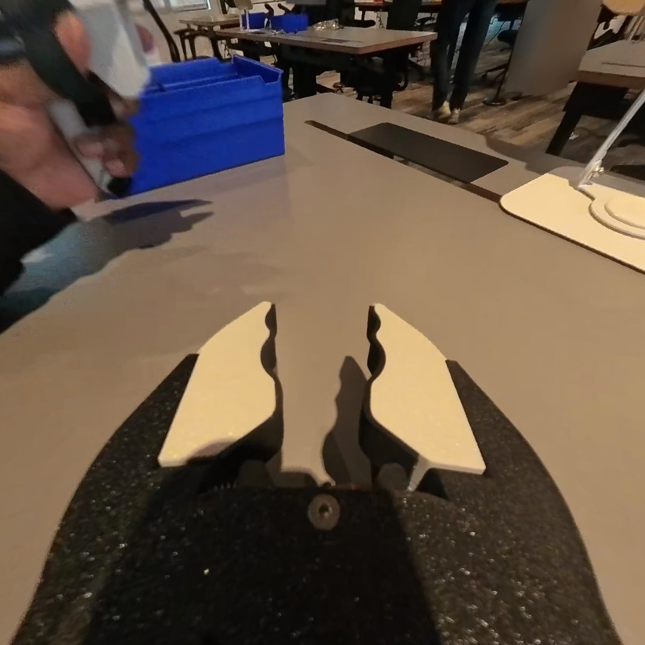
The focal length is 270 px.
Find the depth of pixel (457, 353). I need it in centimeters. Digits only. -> 19.9
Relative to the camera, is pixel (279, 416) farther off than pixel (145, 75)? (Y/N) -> N
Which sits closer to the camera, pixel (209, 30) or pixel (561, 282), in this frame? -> pixel (561, 282)
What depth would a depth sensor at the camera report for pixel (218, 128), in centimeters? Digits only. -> 37.4
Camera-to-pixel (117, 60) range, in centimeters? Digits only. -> 18.1
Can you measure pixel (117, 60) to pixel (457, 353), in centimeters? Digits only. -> 30.9
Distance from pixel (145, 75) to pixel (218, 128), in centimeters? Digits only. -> 19.3
